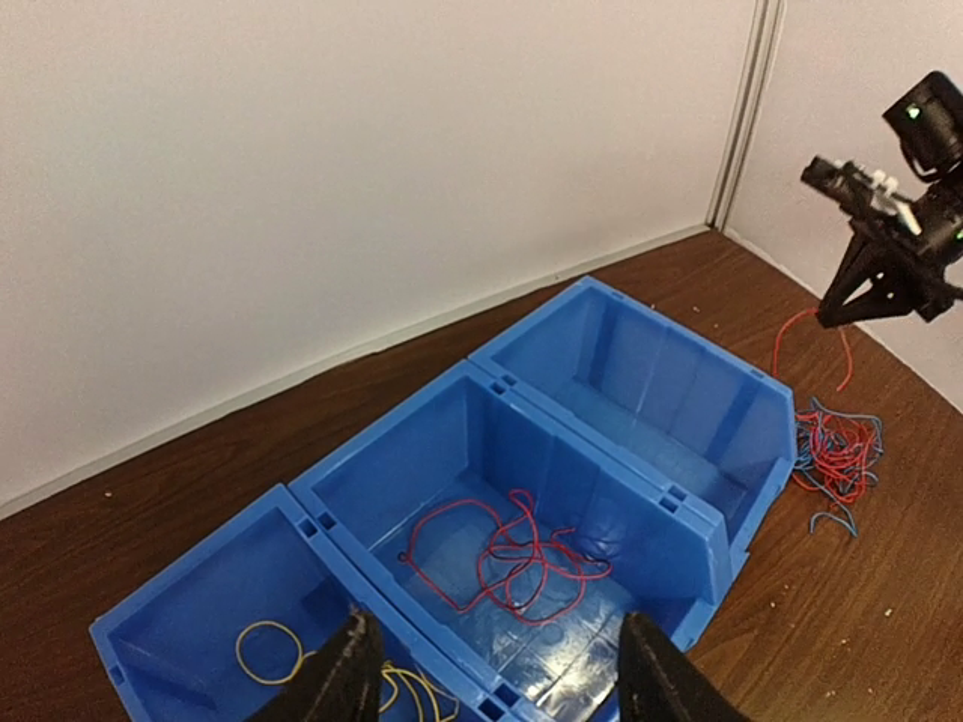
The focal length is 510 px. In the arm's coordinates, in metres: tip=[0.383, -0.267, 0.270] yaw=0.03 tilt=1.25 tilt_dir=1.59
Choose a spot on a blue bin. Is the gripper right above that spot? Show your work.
Blue bin: at (467, 439)
Spot straight below the gripper: below the picture
Error right in the picture ~ -0.021 m
Error up in the picture ~ 0.226 m
Picture right, in the arm's axes = (cos(yaw), sin(yaw)) = (cos(0.03), sin(0.03)) = (1.000, 0.030)
Picture up, in the arm's axes = (-sin(yaw), cos(yaw)) = (-0.030, 1.000)
Move = error right * picture right + error up * picture up = -0.021 * (1.000, 0.030) + 0.226 * (-0.030, 1.000) = (-0.028, 0.225) m
New position = tip + move = (0.383, -0.267) + (-0.028, 0.225) = (0.355, -0.042) m
Length of the move = sqrt((-0.028)**2 + 0.225**2) = 0.227 m
Lined up (within 0.02 m)? 0.227 >= 0.02, so no
